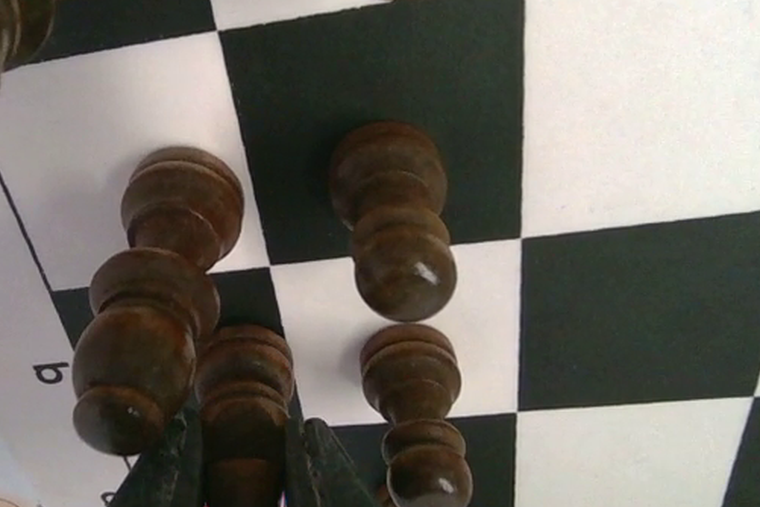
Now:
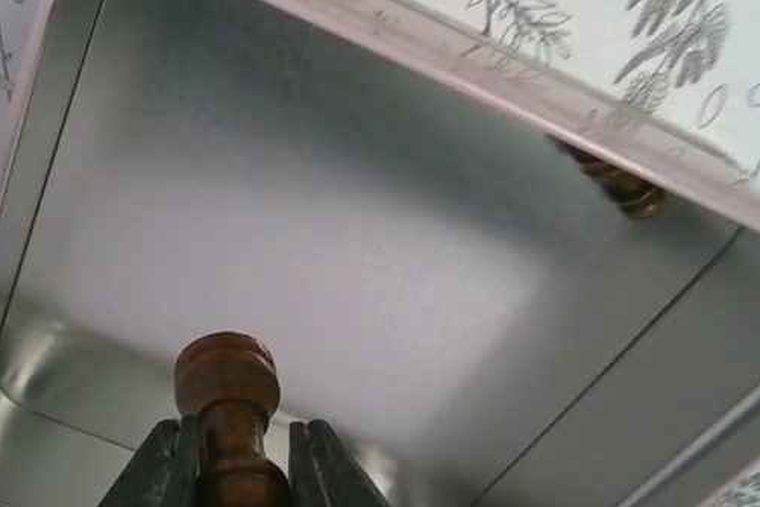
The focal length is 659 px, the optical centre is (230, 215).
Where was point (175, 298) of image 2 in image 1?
out of view
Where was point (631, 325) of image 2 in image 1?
out of view
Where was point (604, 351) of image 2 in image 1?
out of view
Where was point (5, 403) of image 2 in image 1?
out of view
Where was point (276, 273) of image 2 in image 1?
out of view
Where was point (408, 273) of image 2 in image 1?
out of view
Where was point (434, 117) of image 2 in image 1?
out of view
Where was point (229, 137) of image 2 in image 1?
out of view
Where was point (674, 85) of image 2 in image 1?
out of view
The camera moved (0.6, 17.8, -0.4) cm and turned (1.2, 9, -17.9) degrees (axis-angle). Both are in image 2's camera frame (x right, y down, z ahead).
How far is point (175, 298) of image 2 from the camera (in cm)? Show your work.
Match in image 1: out of view, so can't triangulate
Depth by eye ~ 21.6 cm
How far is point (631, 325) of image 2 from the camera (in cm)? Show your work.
Match in image 1: out of view, so can't triangulate
Depth by eye ~ 19.9 cm
